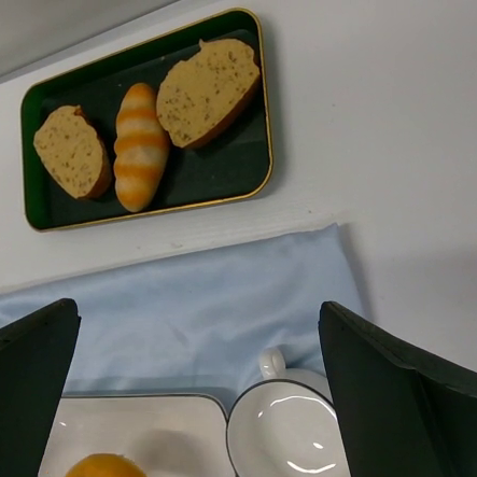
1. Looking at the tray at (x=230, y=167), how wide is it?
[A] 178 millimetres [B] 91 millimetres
A
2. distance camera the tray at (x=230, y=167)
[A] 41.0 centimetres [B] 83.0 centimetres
A
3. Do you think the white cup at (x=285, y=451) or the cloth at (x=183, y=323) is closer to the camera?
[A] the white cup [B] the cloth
A
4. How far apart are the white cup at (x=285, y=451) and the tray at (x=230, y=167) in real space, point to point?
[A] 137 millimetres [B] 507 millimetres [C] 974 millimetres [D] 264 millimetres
D
